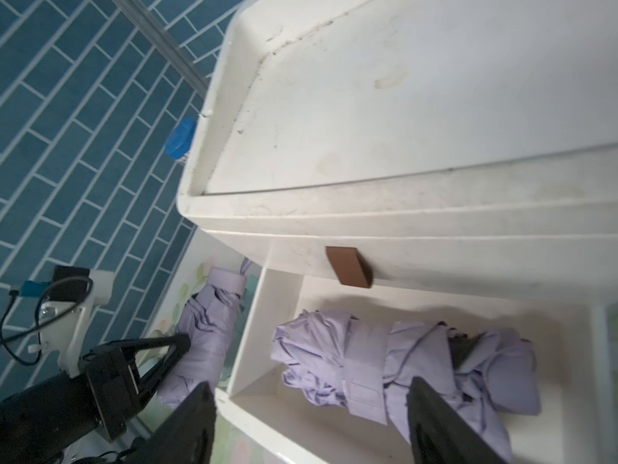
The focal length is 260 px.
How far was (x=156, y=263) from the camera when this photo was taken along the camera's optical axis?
25.91 inches

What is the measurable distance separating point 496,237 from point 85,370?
294 millimetres

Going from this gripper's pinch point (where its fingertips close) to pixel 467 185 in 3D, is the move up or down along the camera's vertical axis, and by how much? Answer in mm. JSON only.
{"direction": "up", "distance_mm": 70}

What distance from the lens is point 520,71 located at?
11.5 cm

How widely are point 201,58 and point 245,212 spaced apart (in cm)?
68.9

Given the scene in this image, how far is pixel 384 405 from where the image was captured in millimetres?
184

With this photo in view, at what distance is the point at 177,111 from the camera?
684 millimetres

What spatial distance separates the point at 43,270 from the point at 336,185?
2.100 feet

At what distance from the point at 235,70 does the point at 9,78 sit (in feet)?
1.667

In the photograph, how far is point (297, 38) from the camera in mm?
243

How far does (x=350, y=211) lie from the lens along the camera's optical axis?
0.395 ft

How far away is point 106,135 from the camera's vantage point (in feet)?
1.838

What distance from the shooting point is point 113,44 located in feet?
1.857

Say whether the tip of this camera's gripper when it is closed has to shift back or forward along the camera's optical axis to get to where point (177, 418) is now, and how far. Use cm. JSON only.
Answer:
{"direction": "back", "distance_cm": 2.2}

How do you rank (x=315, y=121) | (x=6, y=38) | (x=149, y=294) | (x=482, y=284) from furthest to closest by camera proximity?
1. (x=149, y=294)
2. (x=6, y=38)
3. (x=315, y=121)
4. (x=482, y=284)

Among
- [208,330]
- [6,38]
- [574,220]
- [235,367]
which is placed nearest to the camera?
[574,220]

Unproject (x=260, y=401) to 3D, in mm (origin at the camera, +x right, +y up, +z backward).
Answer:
(-47, -151, -242)

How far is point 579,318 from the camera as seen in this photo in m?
0.154

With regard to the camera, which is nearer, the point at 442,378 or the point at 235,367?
the point at 442,378

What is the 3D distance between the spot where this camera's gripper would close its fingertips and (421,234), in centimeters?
7.8

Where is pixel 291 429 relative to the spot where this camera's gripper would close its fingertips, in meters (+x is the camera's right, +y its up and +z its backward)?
(-0.013, -0.095, -0.111)

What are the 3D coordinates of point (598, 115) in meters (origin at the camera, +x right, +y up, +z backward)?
(0.098, 0.037, -0.092)

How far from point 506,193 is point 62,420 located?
315 mm

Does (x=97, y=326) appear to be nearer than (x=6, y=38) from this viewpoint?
No

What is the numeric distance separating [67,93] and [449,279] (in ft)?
2.349

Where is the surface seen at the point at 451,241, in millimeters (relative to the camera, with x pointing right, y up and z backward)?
(62, -4, -115)

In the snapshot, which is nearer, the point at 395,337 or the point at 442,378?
the point at 442,378
